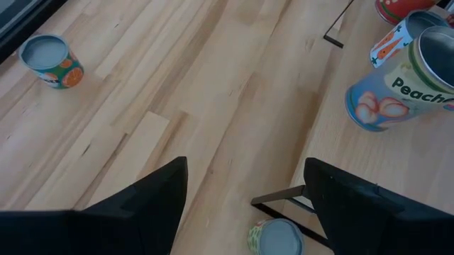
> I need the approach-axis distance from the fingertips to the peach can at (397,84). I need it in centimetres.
11.8 cm
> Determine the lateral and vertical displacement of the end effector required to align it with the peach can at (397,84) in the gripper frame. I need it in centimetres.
right: 14.7 cm, up: 2.3 cm
